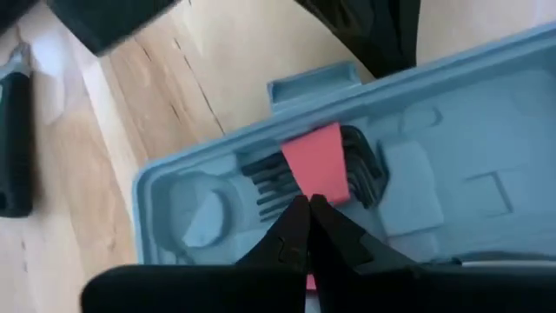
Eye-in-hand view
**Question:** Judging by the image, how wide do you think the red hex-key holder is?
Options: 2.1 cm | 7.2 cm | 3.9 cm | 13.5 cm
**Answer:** 2.1 cm

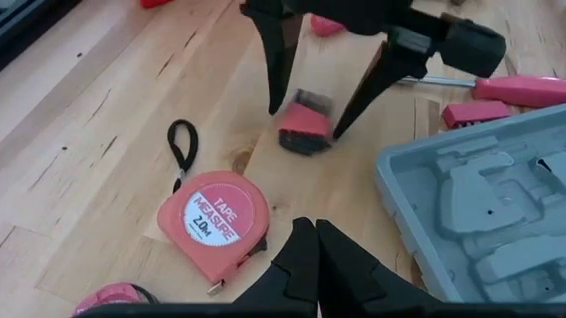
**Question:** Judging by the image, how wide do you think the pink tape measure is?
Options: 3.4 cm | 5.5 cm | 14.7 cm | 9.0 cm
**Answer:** 5.5 cm

